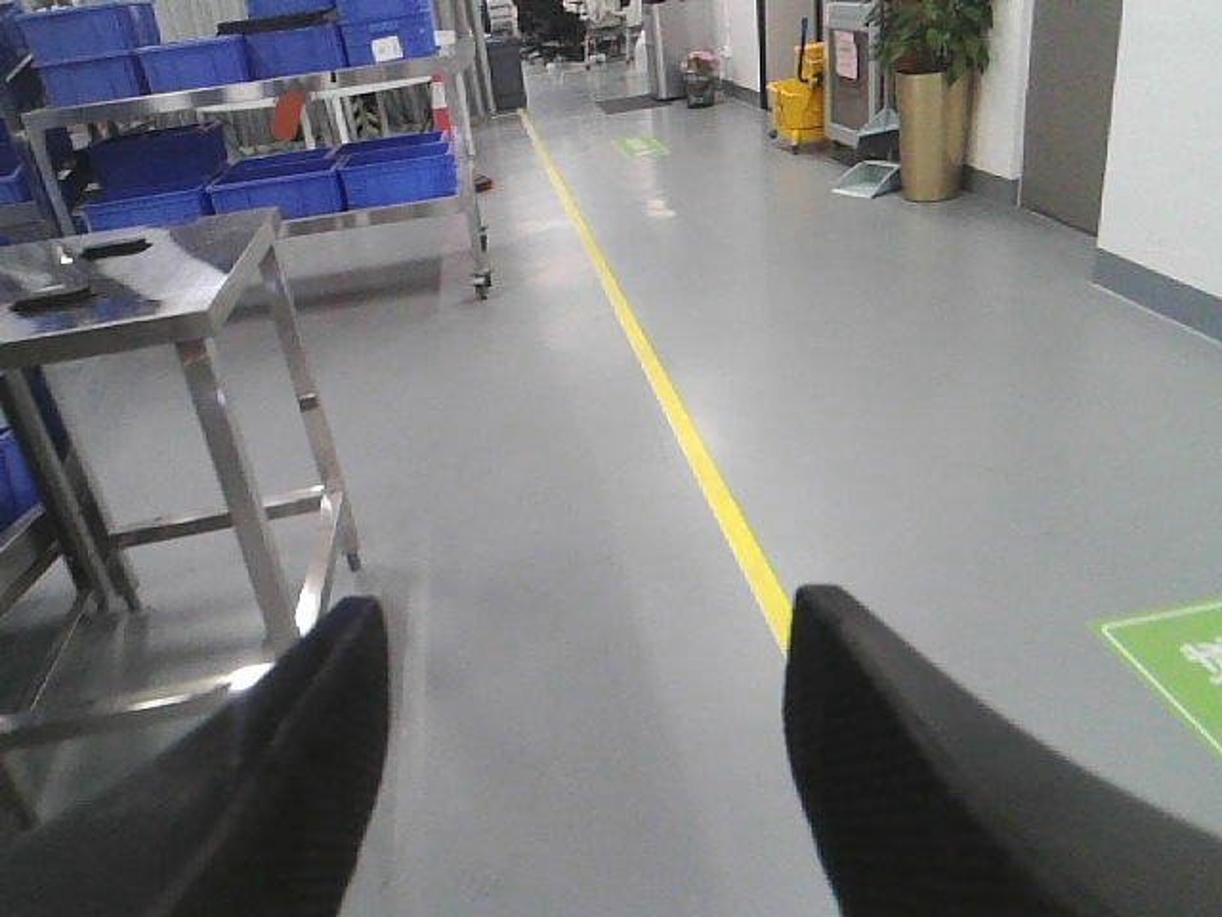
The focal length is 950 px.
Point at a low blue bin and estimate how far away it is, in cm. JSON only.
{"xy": [205, 62], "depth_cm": 336.2}
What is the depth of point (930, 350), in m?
2.717
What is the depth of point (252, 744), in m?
0.083
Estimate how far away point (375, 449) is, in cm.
258.0
